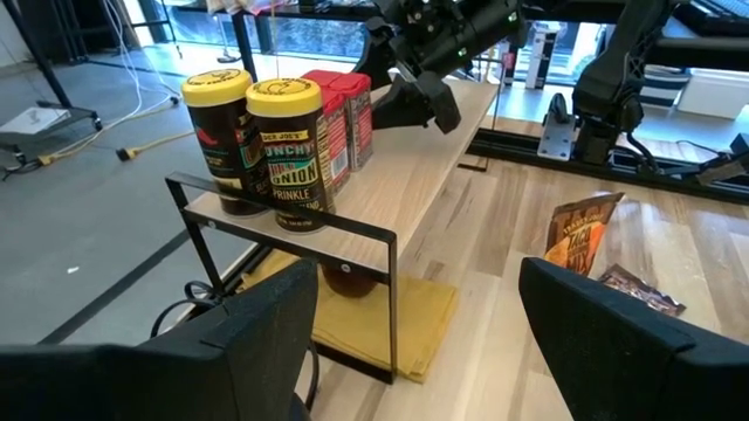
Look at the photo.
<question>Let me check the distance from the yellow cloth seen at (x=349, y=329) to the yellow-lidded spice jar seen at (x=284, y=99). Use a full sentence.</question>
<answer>The distance from the yellow cloth seen at (x=349, y=329) to the yellow-lidded spice jar seen at (x=284, y=99) is 24.7 cm.</answer>
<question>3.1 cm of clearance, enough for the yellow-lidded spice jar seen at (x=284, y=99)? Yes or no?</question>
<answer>no</answer>
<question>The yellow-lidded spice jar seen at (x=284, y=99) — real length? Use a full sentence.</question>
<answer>End to end, the yellow-lidded spice jar seen at (x=284, y=99) spans about 9.0 cm.</answer>
